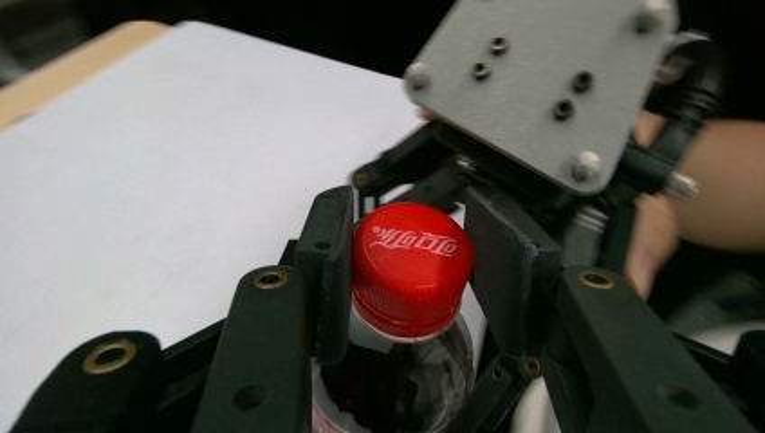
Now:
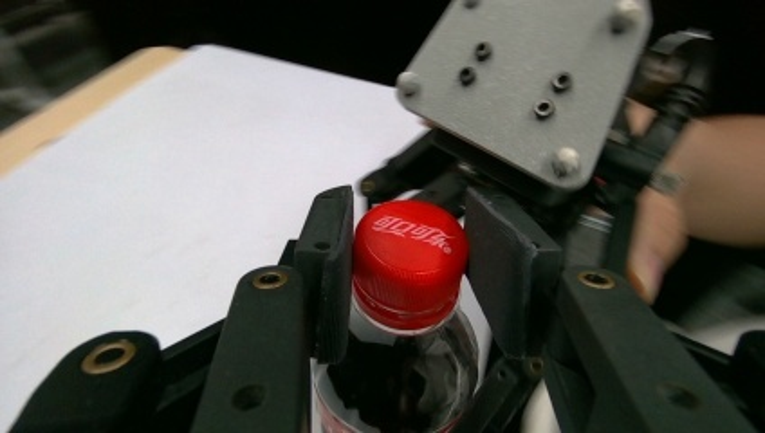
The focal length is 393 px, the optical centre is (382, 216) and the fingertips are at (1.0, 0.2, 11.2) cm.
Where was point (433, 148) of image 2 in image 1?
[433, 142]
